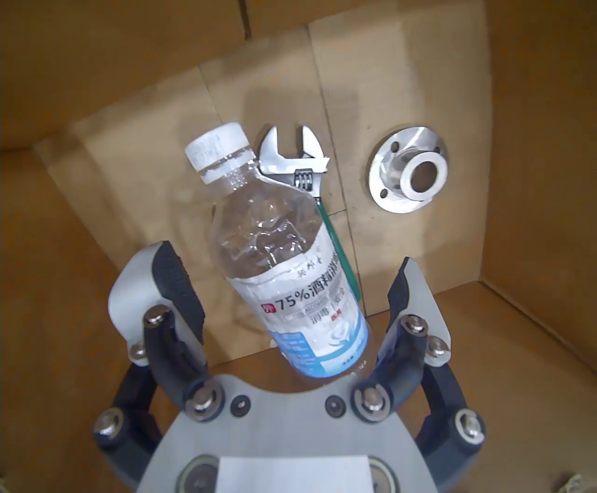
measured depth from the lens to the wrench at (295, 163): 0.138 meters
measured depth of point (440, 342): 0.077 meters
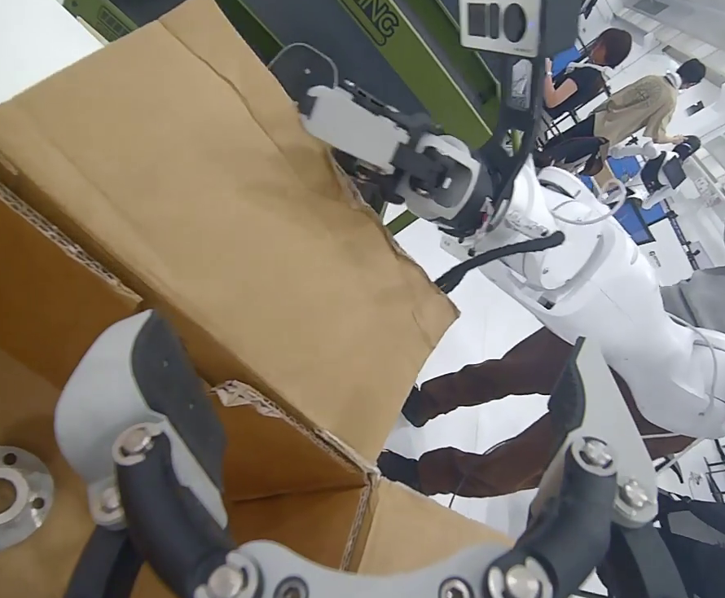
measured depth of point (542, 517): 0.067 meters
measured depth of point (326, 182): 0.224 meters
